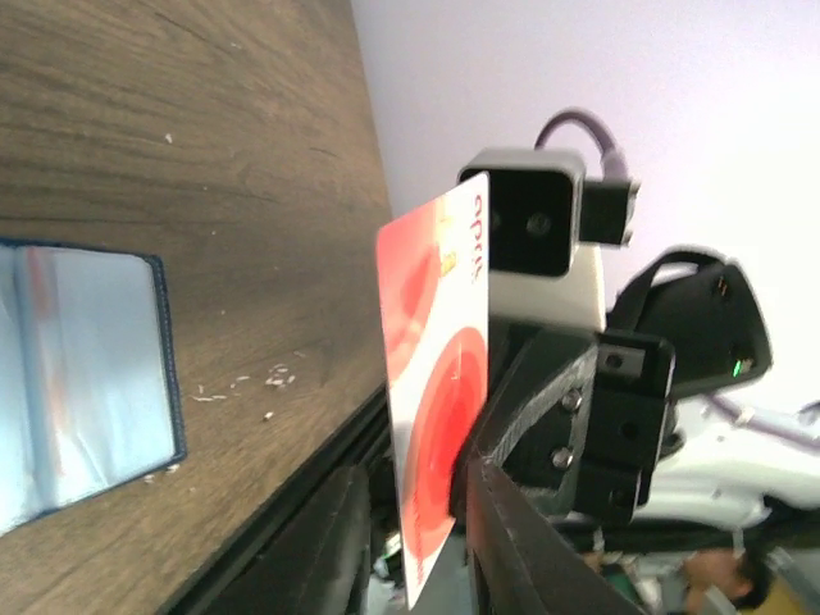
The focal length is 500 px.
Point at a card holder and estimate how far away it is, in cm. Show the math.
Location: (90, 390)
Endpoints: (92, 250), (92, 495)
Size in pixels = 495 − 250 = 245 px
Actual size ≈ 9.8 cm
Distance from the camera = focal length × actual size ÷ size in pixels = 500 × 9.8 ÷ 245 = 20.0 cm
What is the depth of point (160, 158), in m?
0.273
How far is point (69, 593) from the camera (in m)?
0.189
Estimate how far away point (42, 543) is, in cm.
18.2
